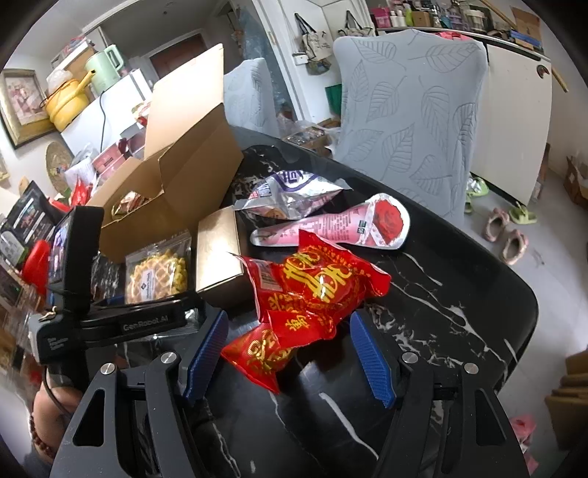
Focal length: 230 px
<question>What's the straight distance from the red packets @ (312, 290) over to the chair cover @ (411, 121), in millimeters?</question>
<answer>Roughly 501 millimeters.</answer>
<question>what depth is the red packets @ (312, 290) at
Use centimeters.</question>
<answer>Roughly 14.5 centimeters.</answer>
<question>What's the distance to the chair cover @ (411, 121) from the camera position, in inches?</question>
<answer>Roughly 16.2 inches.</answer>
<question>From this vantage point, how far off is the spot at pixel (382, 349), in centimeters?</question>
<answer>Roughly 7.9 centimeters.</answer>
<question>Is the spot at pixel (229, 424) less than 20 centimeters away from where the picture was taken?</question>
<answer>Yes.</answer>
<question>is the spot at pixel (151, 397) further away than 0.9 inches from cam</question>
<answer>Yes.</answer>
